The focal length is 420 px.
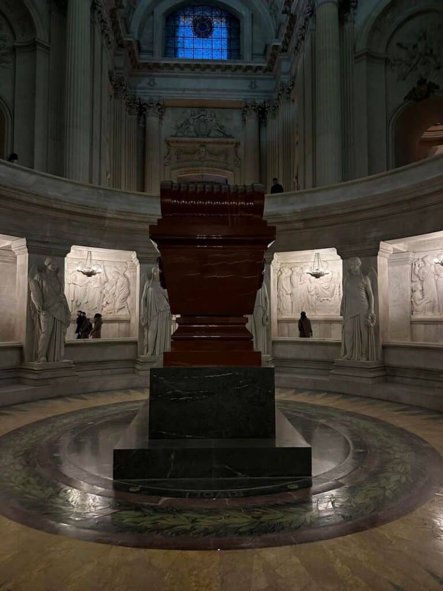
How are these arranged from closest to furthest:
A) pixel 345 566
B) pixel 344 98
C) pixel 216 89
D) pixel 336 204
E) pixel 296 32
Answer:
pixel 345 566, pixel 336 204, pixel 344 98, pixel 296 32, pixel 216 89

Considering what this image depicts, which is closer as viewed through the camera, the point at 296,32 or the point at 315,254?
the point at 315,254

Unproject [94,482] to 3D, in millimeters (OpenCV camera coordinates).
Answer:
(-999, 1470, 3324)

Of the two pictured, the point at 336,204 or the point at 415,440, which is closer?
the point at 415,440

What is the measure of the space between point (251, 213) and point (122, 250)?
20.9ft

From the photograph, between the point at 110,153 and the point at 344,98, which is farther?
the point at 110,153

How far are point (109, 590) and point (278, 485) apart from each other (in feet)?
4.96

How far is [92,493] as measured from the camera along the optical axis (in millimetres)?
3137

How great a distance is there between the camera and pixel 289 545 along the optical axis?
2.45m

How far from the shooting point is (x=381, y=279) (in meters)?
8.38

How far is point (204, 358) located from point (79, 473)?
1420 millimetres

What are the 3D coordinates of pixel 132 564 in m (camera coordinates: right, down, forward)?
(-0.48, 1.43, 2.26)

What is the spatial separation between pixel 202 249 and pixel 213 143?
17.1 metres

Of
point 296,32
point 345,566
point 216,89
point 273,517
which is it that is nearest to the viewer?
point 345,566

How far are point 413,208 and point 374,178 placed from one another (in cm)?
119

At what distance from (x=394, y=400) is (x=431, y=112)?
35.7 ft

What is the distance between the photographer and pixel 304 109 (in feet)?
49.7

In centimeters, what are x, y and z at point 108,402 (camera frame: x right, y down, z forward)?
(-189, 179, 710)

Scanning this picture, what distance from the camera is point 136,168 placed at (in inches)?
752

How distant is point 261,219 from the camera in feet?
12.1

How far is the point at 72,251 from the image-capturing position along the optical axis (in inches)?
380

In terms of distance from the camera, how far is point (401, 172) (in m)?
8.10

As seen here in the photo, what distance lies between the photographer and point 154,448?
10.8 feet
